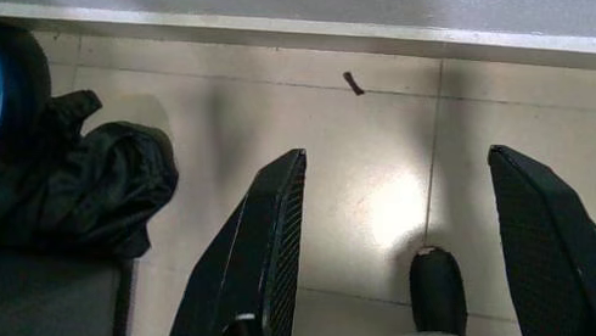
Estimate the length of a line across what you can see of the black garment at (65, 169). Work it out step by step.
Actual span ~ 23.5 cm
Edges: (58, 251), (73, 93)
Apparent span = sqrt((73 - 58)**2 + (251 - 93)**2) = 159 px
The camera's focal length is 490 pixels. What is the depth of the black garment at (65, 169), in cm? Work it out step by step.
Depth = focal length * actual span / apparent span = 490 * 23.5 / 159 = 72.4 cm
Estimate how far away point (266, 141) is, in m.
0.72
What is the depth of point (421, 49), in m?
0.65
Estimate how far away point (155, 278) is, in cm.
73.0
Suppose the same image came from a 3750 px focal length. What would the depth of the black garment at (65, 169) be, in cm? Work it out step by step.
Depth = focal length * actual span / apparent span = 3750 * 23.5 / 159 = 554.2 cm
